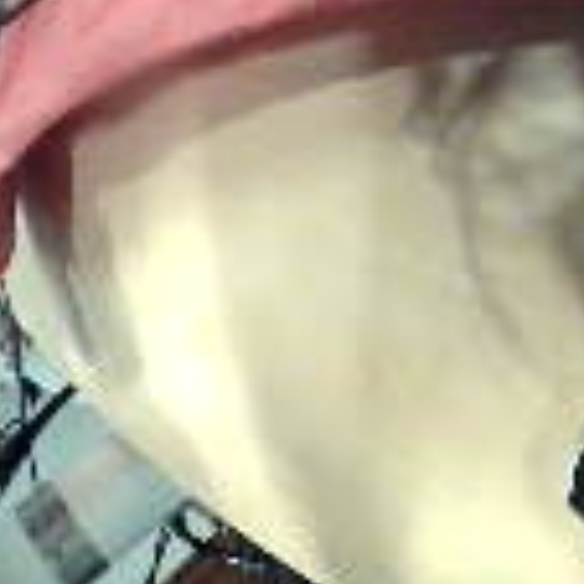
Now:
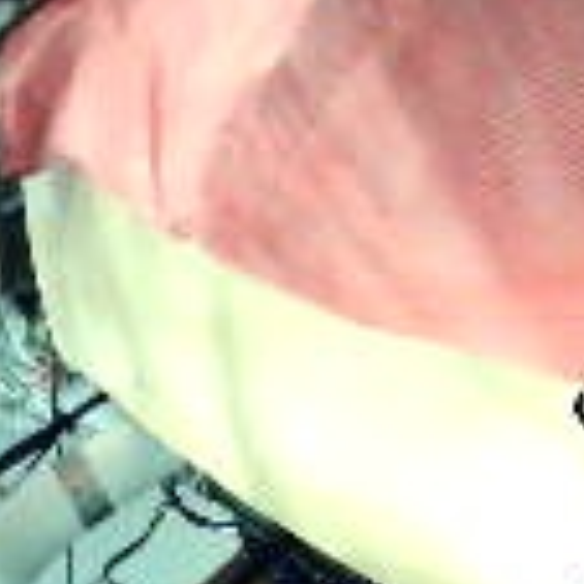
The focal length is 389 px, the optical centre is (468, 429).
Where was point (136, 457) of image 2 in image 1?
[128, 491]
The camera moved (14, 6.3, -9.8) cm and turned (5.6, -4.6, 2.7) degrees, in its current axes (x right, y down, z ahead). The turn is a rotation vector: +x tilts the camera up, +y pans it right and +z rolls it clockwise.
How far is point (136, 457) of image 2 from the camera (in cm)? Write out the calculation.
In image 1: (128, 491)
Lens distortion: too large to triangulate
Depth ≈ 38.2 cm
